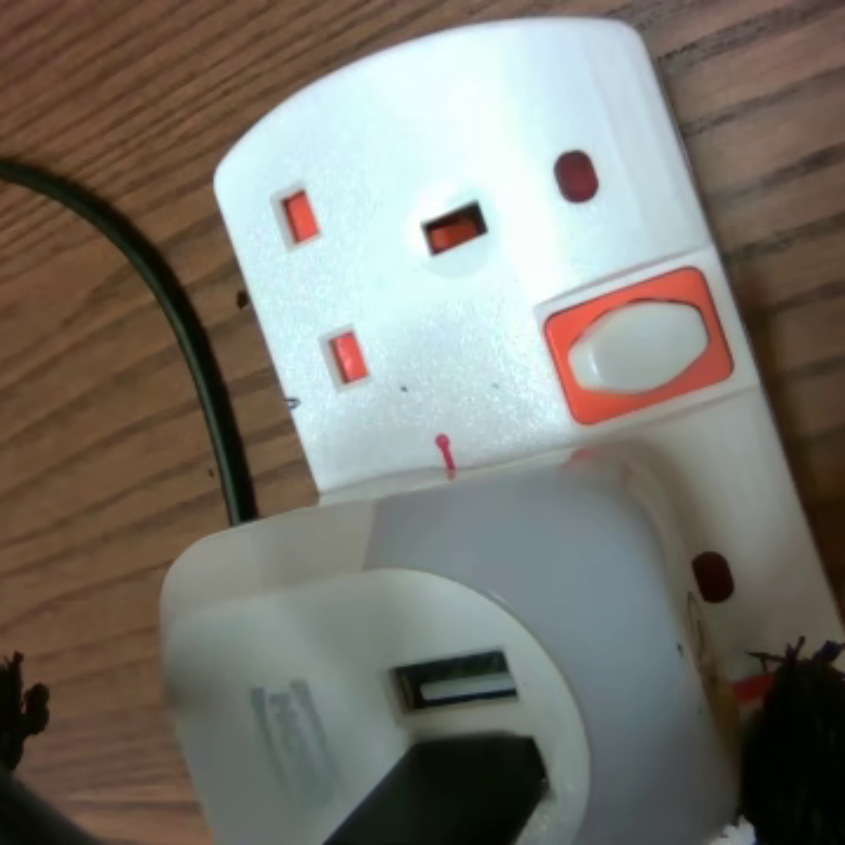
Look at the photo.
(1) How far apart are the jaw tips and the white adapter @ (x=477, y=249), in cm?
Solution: 5.9
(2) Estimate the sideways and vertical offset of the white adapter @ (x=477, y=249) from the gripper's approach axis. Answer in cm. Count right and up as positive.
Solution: (1.1, 4.9)
